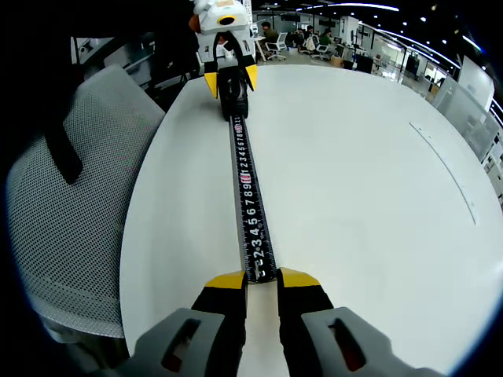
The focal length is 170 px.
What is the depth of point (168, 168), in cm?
20.7
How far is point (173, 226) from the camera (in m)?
0.157
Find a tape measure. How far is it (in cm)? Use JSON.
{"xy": [255, 245], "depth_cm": 12.8}
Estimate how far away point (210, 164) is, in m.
0.203
